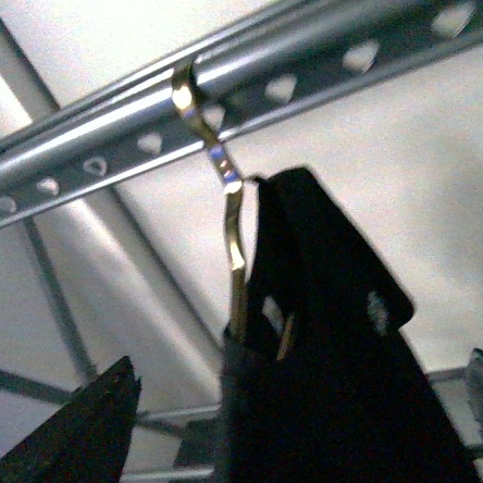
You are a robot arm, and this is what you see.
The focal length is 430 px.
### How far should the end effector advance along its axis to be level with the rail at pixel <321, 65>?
21.5 cm

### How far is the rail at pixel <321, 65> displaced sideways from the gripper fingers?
3.1 cm to the right

